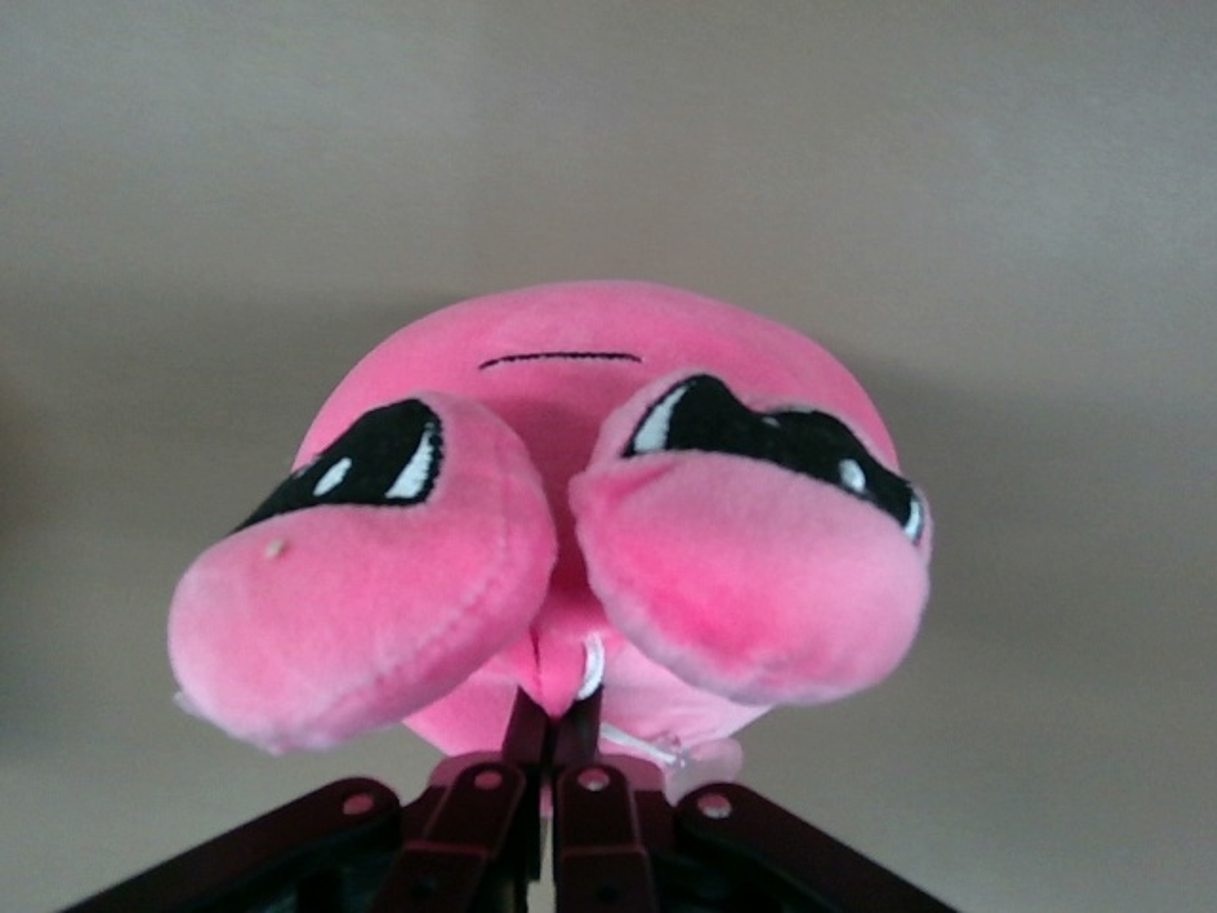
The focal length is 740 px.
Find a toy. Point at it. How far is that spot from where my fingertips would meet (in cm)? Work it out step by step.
Where the fingertips would meet: pixel (564, 727), depth ≈ 16.4 cm
Toy: pixel (573, 489), depth ≈ 14.6 cm
Forward = object depth − fingertip depth = 14.6 − 16.4 = -1.8 cm
Right of the fingertips ≈ 0.3 cm
Down from the fingertips ≈ -5.4 cm
Distance = √(forward² + right² + down²) = √((-1.8)² + 0.3² + (-5.4)²) = 5.7 cm
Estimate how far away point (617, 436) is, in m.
0.150
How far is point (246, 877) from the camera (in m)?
0.094
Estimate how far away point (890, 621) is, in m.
0.119
